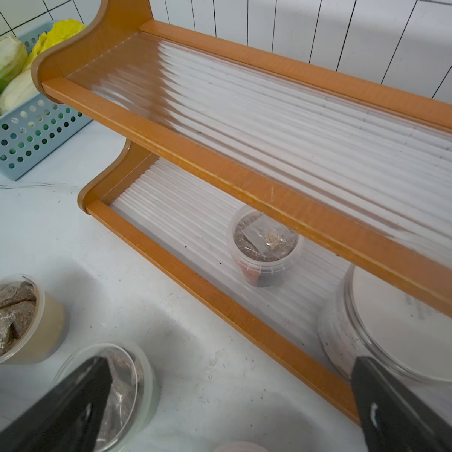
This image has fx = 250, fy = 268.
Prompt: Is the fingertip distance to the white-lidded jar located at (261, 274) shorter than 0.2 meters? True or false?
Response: True

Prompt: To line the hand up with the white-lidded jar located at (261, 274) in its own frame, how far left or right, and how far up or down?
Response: Right: 0.026 meters, then down: 0.054 meters

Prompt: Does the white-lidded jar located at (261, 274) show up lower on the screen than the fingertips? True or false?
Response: False

